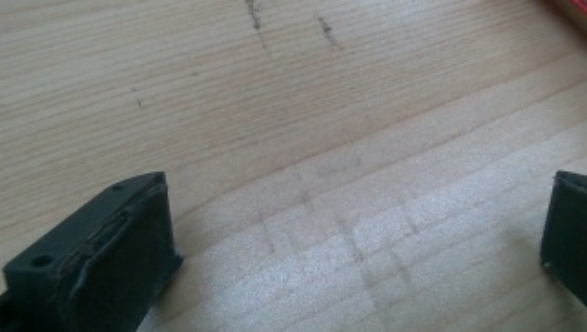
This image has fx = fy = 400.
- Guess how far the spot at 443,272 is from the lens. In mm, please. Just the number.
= 95
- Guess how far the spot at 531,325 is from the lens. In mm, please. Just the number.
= 88
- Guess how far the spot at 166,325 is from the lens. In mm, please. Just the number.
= 94
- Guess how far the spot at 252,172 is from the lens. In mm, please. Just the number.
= 110
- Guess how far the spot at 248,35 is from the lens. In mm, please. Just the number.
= 133
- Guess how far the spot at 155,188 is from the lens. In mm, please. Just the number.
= 82
